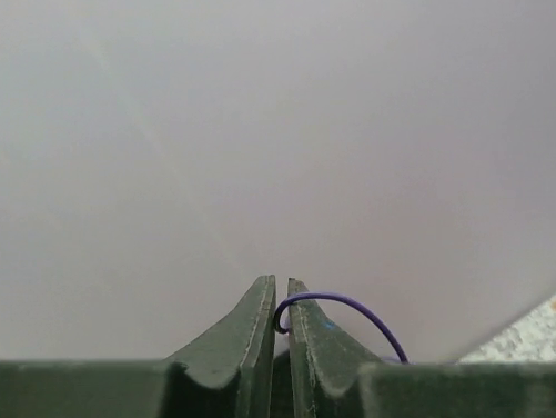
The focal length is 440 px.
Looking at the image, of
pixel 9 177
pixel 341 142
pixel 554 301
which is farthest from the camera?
pixel 554 301

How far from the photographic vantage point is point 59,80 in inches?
24.05

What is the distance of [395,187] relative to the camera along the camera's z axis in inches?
29.37

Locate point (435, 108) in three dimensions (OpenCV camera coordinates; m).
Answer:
(0.266, -0.169, 0.738)

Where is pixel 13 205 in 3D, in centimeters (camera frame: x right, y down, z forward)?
(-37.6, -0.5, 62.3)

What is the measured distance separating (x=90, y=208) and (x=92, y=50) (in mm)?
220

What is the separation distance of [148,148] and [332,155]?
28.6 cm

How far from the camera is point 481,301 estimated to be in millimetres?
826

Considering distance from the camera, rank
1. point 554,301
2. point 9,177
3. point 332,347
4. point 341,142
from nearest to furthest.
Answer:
point 332,347 → point 9,177 → point 341,142 → point 554,301

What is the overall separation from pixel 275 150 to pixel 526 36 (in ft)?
1.58

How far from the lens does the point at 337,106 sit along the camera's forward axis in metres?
0.70

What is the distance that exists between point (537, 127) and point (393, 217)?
1.057 feet

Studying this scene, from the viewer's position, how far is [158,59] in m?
0.63

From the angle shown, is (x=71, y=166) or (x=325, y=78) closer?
(x=71, y=166)

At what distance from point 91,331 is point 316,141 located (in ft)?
1.53

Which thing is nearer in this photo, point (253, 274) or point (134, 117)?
point (134, 117)

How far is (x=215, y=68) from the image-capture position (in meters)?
0.65

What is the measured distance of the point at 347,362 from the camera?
0.08 metres

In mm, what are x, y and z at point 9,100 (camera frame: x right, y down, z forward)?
(-365, -146, 602)

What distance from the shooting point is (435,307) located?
804 millimetres

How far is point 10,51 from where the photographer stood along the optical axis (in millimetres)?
593

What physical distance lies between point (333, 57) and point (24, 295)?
59.1 centimetres

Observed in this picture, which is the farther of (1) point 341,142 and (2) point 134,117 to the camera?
(1) point 341,142
